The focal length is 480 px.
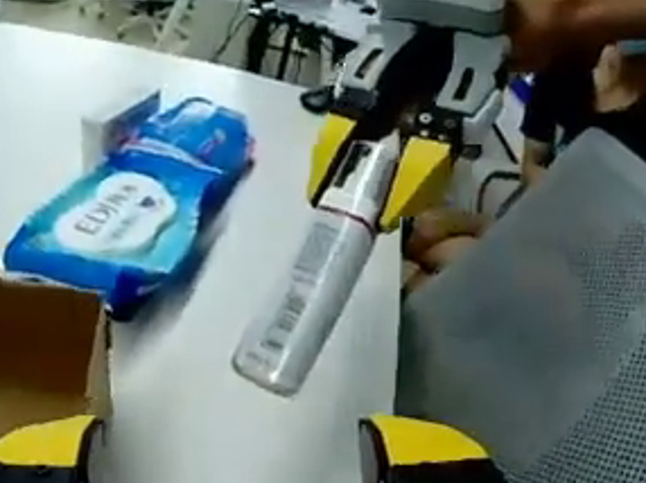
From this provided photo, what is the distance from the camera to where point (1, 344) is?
20.6 cm

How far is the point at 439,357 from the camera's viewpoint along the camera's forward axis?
13.31 inches

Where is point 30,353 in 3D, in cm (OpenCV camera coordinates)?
(-15.1, 6.2, 21.3)

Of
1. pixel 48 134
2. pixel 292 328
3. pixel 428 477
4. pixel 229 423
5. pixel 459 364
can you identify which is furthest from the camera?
pixel 48 134

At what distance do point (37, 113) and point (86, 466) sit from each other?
55.4 centimetres

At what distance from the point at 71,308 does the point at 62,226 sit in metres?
0.136

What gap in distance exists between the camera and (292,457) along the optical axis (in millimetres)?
263

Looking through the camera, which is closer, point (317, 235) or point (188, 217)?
point (317, 235)

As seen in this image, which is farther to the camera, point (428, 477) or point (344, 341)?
point (344, 341)

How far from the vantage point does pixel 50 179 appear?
40.3 cm

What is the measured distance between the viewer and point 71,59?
2.187ft

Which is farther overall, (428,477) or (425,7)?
(425,7)

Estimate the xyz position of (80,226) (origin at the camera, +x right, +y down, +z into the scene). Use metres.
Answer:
(-0.174, -0.009, 0.312)

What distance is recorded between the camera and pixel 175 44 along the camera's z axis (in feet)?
7.472

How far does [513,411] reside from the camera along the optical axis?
26.0cm

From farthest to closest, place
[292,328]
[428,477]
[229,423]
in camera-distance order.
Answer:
1. [229,423]
2. [292,328]
3. [428,477]

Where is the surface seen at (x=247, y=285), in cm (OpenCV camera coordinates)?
(-5.9, 3.5, 37.0)

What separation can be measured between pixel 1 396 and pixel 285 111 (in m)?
0.562

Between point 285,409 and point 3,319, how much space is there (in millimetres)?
177

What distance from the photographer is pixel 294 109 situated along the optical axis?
0.702m

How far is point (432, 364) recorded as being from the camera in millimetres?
341

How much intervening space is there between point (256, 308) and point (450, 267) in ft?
0.531

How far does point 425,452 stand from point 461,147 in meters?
0.170
